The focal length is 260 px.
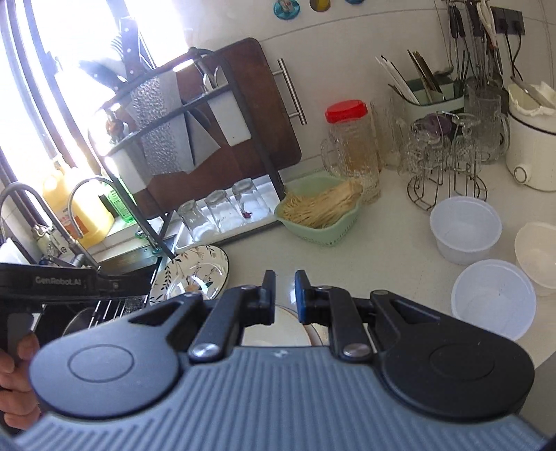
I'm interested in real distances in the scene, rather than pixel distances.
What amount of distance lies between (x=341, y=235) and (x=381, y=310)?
0.36 m

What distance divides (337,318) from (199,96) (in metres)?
0.41

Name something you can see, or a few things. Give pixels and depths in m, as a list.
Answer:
- green basket [321, 212]: 0.420 m
- deer plate [195, 272]: 0.490 m
- red-lidded jar [351, 142]: 0.464 m
- white tubs [464, 229]: 0.348 m

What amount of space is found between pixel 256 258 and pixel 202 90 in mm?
321

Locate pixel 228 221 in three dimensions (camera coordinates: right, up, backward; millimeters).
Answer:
(-120, -18, -573)

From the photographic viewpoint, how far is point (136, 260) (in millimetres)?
628

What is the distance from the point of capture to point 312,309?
9.3 centimetres

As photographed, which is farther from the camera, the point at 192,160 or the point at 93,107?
the point at 93,107

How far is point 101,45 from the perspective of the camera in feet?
1.00

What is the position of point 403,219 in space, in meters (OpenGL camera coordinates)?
(0.217, -0.011, -0.423)

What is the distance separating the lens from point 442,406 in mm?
31

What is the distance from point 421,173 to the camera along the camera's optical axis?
1.360 feet

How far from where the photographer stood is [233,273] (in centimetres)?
46.4

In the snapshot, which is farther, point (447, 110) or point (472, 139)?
point (447, 110)

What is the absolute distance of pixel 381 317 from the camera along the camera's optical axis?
2.88 inches

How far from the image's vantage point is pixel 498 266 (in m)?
0.23

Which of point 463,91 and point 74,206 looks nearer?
point 463,91

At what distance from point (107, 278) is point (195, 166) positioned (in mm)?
339
